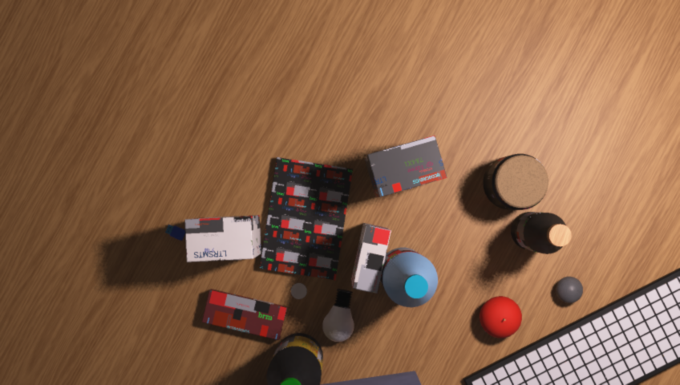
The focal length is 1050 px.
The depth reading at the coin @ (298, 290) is 1.7 m.
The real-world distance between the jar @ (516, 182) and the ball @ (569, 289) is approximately 0.2 m.
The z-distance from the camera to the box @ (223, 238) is 1.5 m.
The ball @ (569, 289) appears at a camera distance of 1.6 m.
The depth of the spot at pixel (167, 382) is 1.7 m.
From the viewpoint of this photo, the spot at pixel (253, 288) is 1.7 m away.
